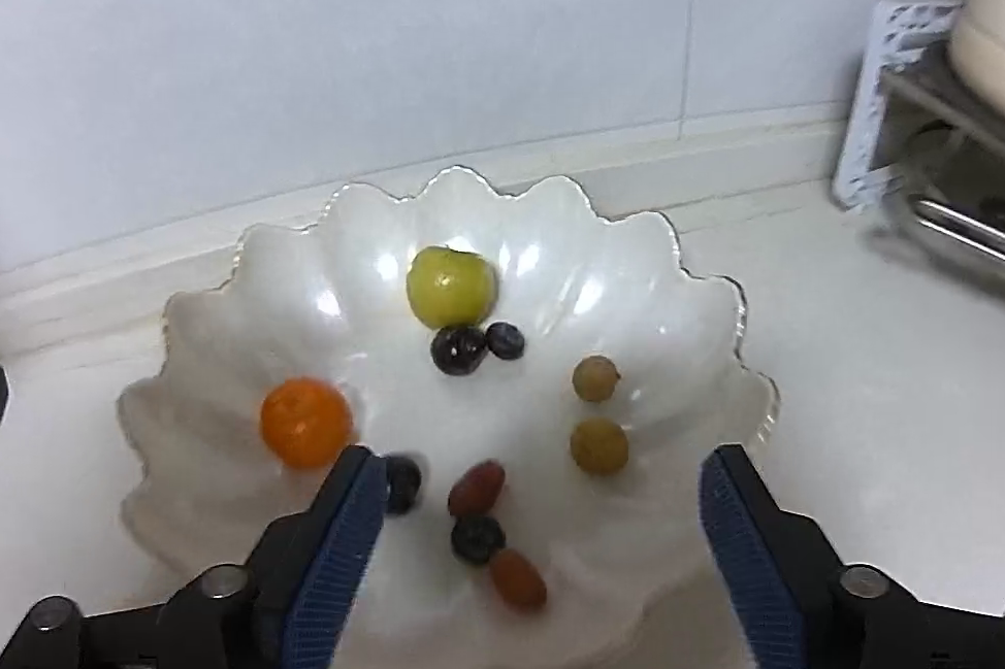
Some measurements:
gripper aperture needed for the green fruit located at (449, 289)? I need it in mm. 48
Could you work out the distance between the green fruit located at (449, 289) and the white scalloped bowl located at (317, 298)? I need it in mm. 78
